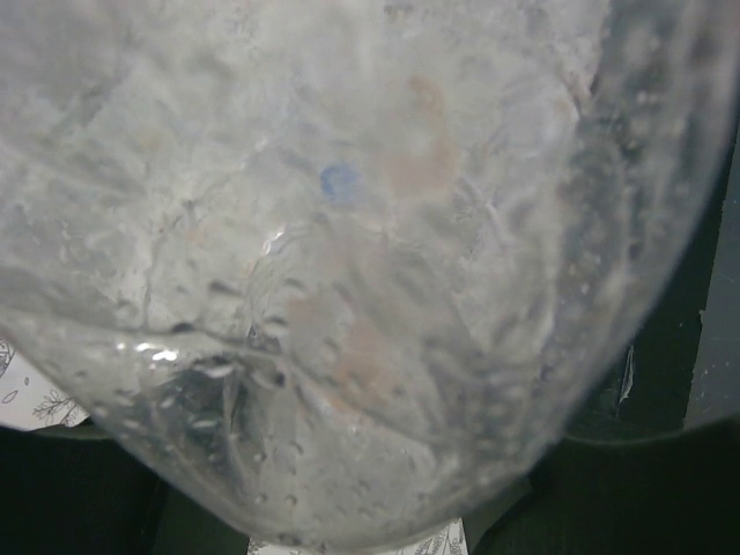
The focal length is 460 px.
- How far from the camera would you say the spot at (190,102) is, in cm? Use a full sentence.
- The spot at (190,102) is at a depth of 26.2 centimetres.
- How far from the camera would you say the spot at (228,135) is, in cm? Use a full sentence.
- The spot at (228,135) is at a depth of 25.7 centimetres.
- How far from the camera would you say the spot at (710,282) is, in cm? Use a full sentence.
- The spot at (710,282) is at a depth of 32.7 centimetres.
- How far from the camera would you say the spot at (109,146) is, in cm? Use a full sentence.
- The spot at (109,146) is at a depth of 25.1 centimetres.
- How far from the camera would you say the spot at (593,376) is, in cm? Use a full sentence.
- The spot at (593,376) is at a depth of 31.3 centimetres.
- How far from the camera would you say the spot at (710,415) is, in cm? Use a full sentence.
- The spot at (710,415) is at a depth of 32.6 centimetres.
